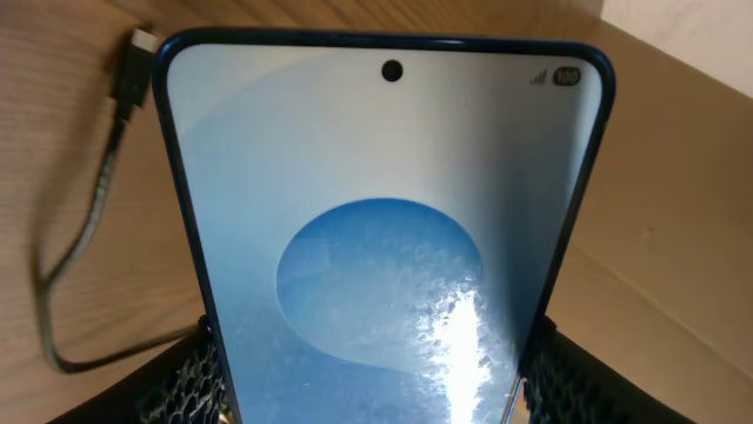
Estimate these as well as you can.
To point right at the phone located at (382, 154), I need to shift two millimetres right and fifty-one millimetres up.
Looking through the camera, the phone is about sixty-eight millimetres away.
